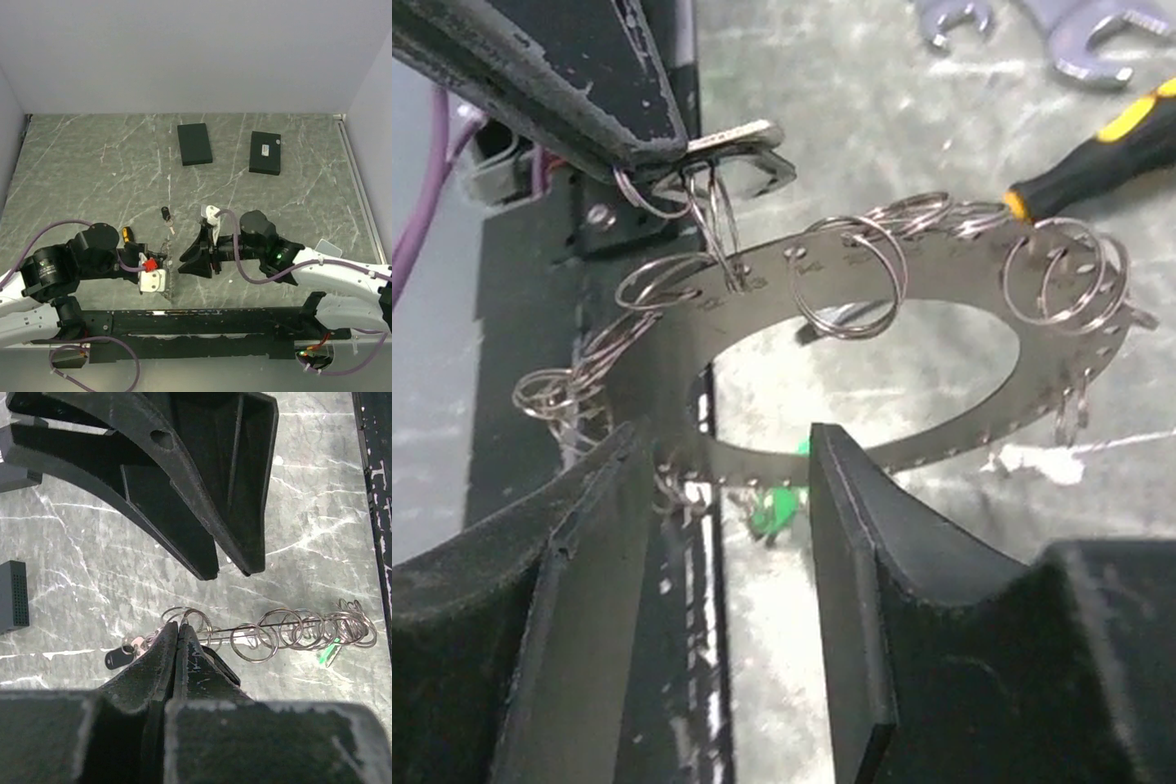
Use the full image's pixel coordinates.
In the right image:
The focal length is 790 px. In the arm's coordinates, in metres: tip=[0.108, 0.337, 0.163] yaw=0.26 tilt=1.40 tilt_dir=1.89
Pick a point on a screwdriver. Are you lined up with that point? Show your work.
Screwdriver: pixel (1140, 135)
Where the gripper would land if lowered straight down: (894, 602)
Offset right in the image ~ 0.111 m
Offset up in the image ~ 0.155 m
Image right, in the arm's axes = (cos(yaw), sin(yaw)) = (cos(0.26), sin(0.26)) = (0.966, 0.257)
Image up, in the arm's axes = (-sin(yaw), cos(yaw)) = (-0.257, 0.966)
Move = offset right * image right + offset up * image up = 0.111 * (0.966, 0.257) + 0.155 * (-0.257, 0.966) = (0.067, 0.178) m
New position = tip + move = (0.108, 0.337) + (0.067, 0.178) = (0.175, 0.515) m
Length of the move = sqrt(0.067**2 + 0.178**2) = 0.190 m
Lined up (within 0.02 m)? 0.190 >= 0.02, so no
